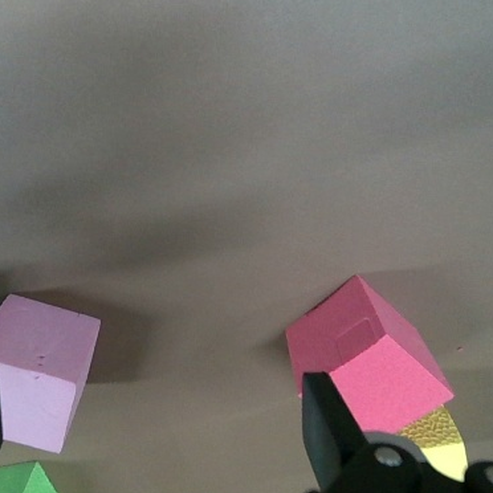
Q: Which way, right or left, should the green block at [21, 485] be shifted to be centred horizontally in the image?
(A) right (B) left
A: A
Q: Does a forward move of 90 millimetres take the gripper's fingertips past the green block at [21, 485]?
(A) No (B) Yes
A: A
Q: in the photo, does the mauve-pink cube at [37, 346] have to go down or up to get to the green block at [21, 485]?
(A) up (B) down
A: B
